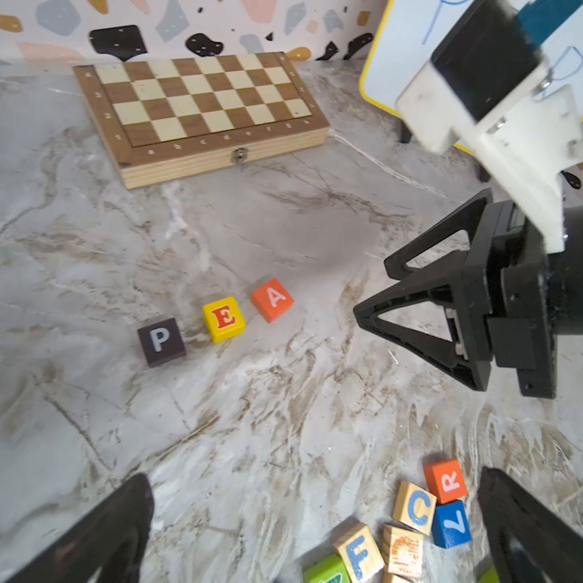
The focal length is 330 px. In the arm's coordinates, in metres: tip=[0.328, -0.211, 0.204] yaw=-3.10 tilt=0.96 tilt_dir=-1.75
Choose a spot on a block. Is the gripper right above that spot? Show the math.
Block: at (272, 300)
Going straight down, the gripper lands at: (245, 480)
Offset right in the picture ≈ 0.010 m
Offset up in the picture ≈ 0.141 m
Picture right, in the arm's axes = (cos(yaw), sin(yaw)) = (cos(-3.10), sin(-3.10)) = (-0.999, -0.042)
Picture up, in the arm's axes = (-sin(yaw), cos(yaw)) = (0.042, -0.999)
Move = offset right · picture right + offset up · picture up = 0.010 · (-0.999, -0.042) + 0.141 · (0.042, -0.999) = (-0.004, -0.141) m
Target = tip + move = (0.328, -0.211) + (-0.004, -0.141) = (0.324, -0.352) m
Distance to move = √((-0.004)² + (-0.141)²) = 0.141 m
Lined up (within 0.02 m)? 0.141 ≥ 0.02, so no
